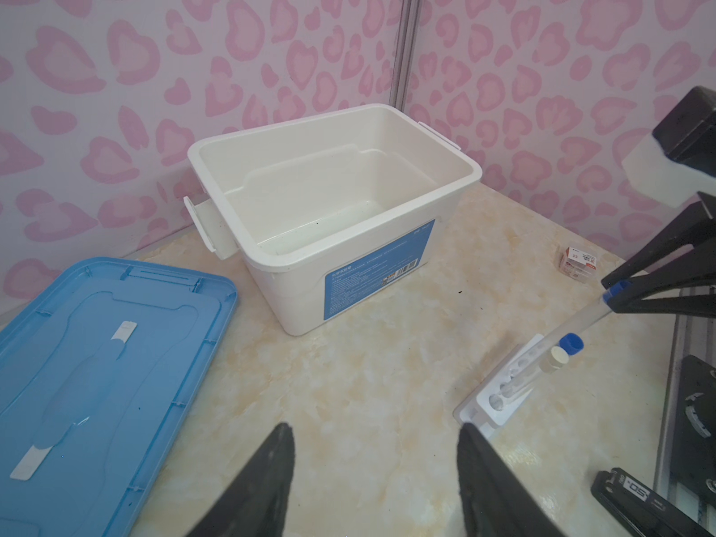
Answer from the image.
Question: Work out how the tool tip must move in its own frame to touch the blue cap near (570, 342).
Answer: 17.4 centimeters right / 8.3 centimeters down / 14.2 centimeters forward

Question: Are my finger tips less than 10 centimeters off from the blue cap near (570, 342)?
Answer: no

